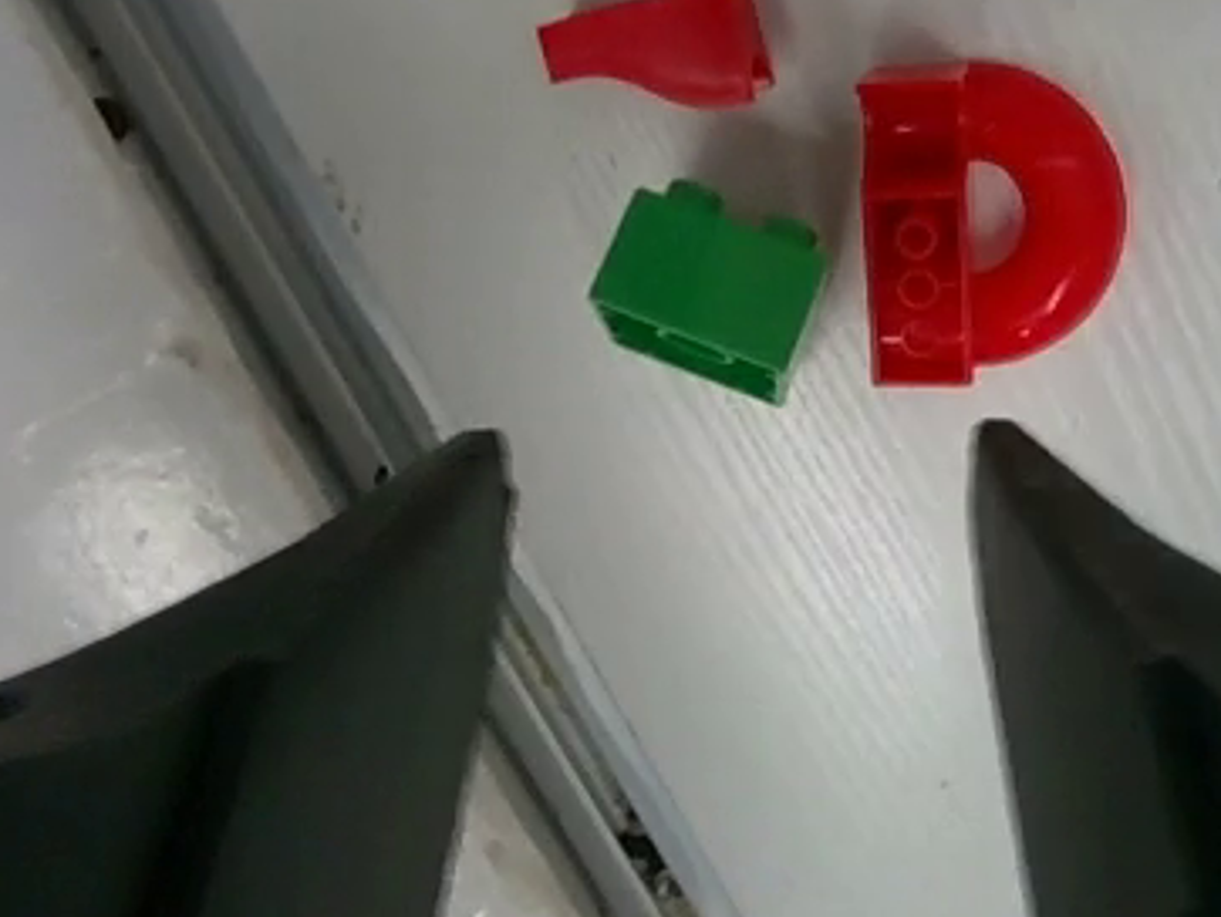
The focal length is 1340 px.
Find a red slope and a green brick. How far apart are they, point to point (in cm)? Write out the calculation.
Red slope: pixel (662, 45), depth ≈ 20.6 cm
Green brick: pixel (706, 294), depth ≈ 19.8 cm
Difference across the image ≈ 3.9 cm
Depth difference = 20.6 - 19.8 = 0.8 cm
Total distance = √(difference across the image² + depth difference²) = √(3.9² + 0.8²) = 4.0 cm
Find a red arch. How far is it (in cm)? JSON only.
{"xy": [983, 220], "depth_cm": 21.6}
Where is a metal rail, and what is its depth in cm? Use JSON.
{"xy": [204, 173], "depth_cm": 24.4}
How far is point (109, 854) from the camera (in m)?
0.062
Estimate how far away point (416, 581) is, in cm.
11.2
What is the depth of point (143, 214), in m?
0.249
